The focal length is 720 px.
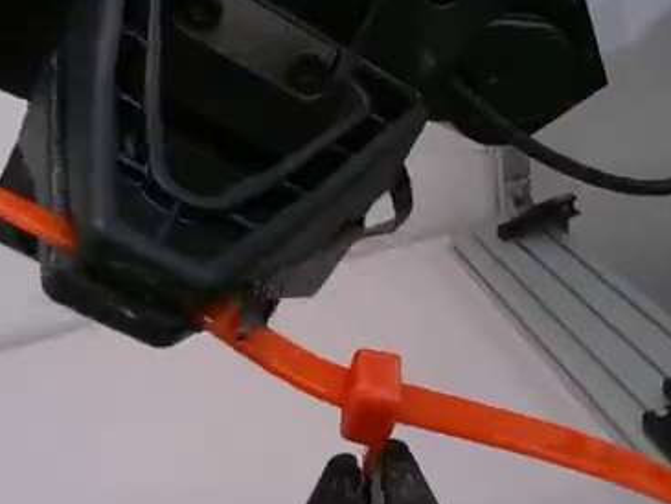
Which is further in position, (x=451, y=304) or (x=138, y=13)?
(x=451, y=304)

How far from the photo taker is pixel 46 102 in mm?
128

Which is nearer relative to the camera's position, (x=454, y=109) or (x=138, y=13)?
(x=138, y=13)

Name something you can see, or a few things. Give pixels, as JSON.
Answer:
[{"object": "strap", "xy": [602, 464]}]

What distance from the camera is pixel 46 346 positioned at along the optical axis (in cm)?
90.5

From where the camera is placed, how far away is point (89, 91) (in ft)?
0.36

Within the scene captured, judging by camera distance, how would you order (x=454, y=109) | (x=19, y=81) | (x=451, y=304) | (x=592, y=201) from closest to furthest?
(x=19, y=81) → (x=454, y=109) → (x=451, y=304) → (x=592, y=201)

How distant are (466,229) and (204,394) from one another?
408 mm

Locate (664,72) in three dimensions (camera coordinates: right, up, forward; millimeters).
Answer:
(448, 244, 945)

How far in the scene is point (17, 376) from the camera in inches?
33.70

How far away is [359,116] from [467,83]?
10.2 cm

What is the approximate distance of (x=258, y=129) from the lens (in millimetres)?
141

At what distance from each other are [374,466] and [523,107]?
0.577ft

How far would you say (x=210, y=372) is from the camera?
0.80m

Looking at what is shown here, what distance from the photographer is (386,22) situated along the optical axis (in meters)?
0.15

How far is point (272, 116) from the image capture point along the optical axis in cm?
14.0

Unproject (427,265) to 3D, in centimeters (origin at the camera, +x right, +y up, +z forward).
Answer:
(11.8, -1.7, 92.2)

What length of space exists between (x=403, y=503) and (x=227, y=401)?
27.39 inches
